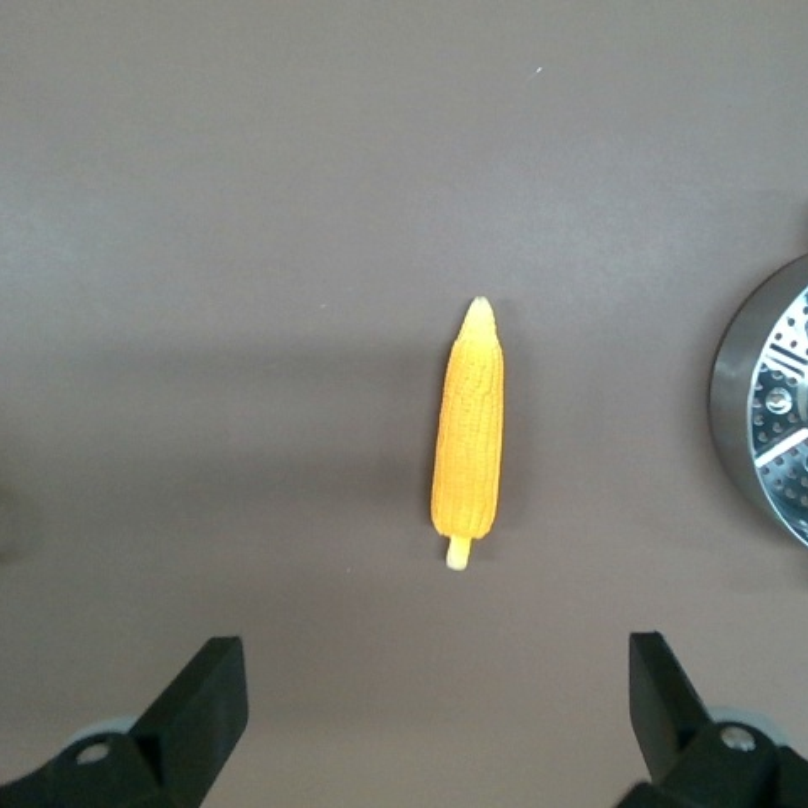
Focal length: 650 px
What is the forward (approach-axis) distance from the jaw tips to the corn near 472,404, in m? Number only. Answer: 0.313
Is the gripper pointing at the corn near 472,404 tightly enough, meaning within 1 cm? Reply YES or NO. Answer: NO
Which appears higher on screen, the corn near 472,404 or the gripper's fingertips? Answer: the corn near 472,404
